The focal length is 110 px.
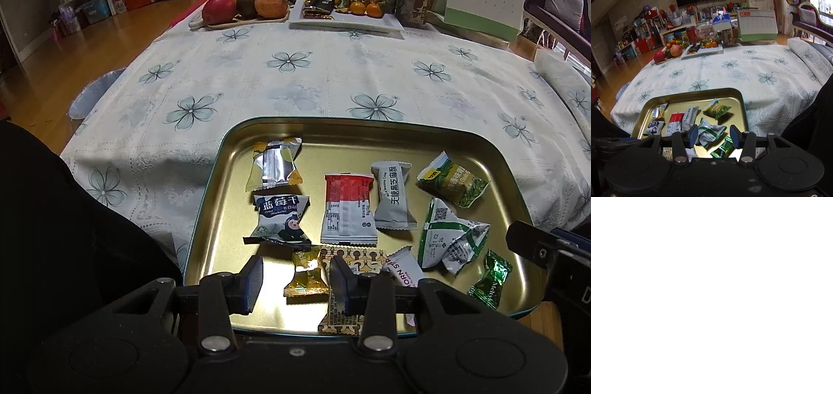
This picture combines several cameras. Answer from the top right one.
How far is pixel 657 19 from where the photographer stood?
2.181 m

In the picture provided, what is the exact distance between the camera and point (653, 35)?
92.52 inches

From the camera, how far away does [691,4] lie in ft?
6.893

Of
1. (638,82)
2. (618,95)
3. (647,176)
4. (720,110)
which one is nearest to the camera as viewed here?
(647,176)

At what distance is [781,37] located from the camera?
1689 millimetres

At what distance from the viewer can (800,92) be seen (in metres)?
0.285

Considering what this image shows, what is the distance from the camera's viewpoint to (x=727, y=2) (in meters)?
2.095

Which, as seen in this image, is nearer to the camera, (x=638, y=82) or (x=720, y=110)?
(x=720, y=110)

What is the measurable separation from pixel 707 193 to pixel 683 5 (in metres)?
3.304

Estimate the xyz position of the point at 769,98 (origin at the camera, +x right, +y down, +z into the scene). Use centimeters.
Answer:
(16.5, -0.4, 30.9)

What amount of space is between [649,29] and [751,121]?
11.251 ft

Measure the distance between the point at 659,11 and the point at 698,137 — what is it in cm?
328.7

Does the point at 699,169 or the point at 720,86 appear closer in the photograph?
the point at 699,169

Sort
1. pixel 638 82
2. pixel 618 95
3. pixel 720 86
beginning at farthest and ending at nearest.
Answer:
pixel 618 95
pixel 638 82
pixel 720 86

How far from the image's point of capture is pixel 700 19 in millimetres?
2285

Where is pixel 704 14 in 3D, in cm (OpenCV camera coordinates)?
(-25.3, -213.0, 225.9)

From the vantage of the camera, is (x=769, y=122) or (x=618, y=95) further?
(x=618, y=95)

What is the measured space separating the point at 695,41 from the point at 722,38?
0.236 metres

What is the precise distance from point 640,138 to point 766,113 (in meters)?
0.367

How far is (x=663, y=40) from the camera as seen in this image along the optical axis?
7.492 ft

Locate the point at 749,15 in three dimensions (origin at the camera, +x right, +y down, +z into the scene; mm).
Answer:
(206, -500, 513)

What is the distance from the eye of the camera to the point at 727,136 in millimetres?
236

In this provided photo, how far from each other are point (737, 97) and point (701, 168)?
0.921 feet
